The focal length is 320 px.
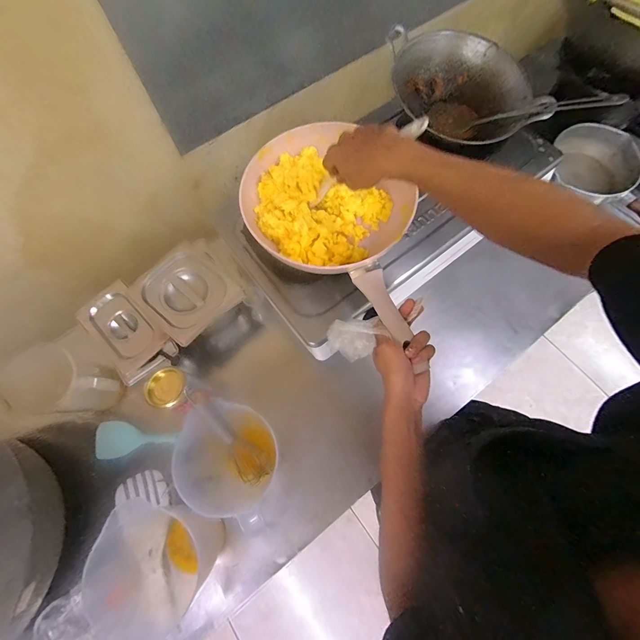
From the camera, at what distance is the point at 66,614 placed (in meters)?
0.548

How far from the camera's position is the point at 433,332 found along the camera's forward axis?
70.5cm

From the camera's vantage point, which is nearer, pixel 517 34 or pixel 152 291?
pixel 152 291

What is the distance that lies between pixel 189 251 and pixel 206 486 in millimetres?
445

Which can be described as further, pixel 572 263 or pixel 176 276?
pixel 176 276

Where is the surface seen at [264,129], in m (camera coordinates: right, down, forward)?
(-0.178, -0.608, 1.021)

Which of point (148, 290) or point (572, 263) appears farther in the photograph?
point (148, 290)

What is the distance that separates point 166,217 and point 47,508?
0.830 m

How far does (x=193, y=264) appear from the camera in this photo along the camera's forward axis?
2.171 ft

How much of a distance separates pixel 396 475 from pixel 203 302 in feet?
1.545

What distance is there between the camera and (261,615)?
129.9 centimetres

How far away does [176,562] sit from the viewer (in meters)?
0.572

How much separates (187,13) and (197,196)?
17.65 inches

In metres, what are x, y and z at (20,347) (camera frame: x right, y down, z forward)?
(-0.972, 0.088, 1.039)

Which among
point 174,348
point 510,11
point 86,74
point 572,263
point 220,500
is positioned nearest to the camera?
point 572,263

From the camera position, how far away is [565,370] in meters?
1.519

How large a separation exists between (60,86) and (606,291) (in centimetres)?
100.3

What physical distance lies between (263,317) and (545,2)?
3.442 ft

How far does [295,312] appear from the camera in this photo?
1.977 ft

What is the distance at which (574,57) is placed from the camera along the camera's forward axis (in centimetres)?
76.8

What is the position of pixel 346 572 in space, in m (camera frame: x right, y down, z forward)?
(0.115, 1.109, 1.405)

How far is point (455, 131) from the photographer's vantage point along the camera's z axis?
692 mm

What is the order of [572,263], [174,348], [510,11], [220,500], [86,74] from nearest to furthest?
[572,263] < [220,500] < [174,348] < [86,74] < [510,11]
